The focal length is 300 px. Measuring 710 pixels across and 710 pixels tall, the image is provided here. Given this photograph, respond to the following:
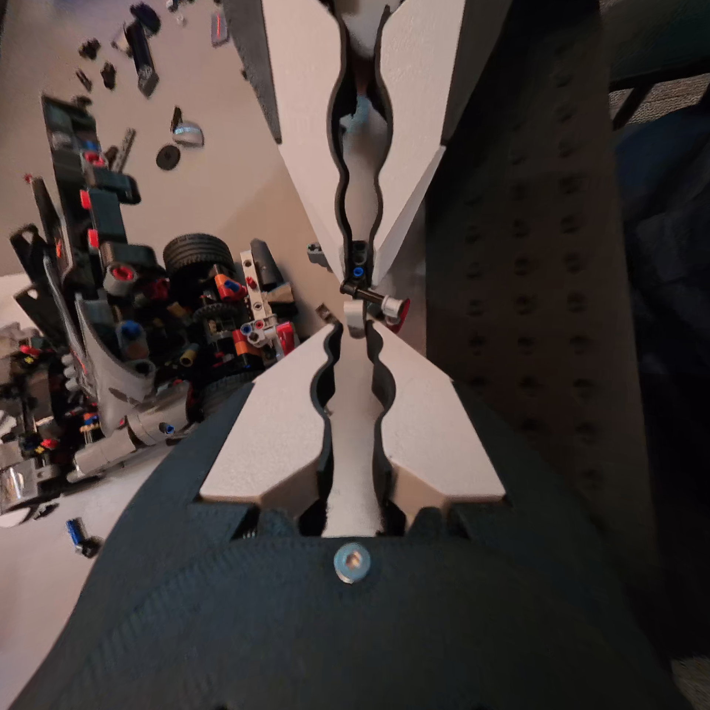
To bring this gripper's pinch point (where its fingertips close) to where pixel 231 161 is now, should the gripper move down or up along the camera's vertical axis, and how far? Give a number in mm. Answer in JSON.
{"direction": "up", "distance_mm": 144}

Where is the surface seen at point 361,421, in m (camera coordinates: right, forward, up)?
(0.004, 0.191, -0.043)

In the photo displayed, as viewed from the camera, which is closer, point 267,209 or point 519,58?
point 519,58

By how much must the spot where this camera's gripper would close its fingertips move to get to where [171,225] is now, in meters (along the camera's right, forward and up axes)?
(-0.156, 0.102, 0.095)

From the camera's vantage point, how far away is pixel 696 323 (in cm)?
15.0

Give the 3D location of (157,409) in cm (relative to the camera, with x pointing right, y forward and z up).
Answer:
(-11.2, 16.9, -3.1)

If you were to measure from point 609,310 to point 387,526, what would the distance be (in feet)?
0.545

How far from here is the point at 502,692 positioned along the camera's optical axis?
0.037 m

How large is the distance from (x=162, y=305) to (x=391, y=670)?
22.2 cm

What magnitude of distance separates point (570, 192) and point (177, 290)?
24.2 cm

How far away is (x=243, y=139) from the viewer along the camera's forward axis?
245 millimetres

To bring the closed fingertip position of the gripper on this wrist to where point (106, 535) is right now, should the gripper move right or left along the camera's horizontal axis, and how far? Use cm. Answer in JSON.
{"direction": "left", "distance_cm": 19.2}

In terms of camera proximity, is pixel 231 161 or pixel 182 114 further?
pixel 182 114

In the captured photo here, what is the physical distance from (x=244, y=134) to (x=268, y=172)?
4.6 cm

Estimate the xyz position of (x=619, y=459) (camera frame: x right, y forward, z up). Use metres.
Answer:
(0.122, 0.137, -0.048)

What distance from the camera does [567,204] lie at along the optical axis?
0.516 feet

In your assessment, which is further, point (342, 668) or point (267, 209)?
point (267, 209)

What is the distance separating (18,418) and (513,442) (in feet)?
1.032

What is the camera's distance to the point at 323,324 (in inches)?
8.15

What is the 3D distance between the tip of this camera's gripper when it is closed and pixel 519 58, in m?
0.185

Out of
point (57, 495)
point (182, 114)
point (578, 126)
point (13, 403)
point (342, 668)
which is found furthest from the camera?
point (182, 114)

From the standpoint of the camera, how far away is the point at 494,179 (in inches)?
6.64

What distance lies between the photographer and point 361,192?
0.695 ft

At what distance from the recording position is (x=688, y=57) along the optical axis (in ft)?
0.799

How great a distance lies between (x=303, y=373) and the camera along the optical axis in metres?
0.098

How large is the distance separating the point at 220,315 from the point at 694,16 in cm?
44.8

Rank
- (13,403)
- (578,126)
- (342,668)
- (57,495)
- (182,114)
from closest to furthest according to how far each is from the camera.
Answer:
(342,668) < (578,126) < (13,403) < (57,495) < (182,114)
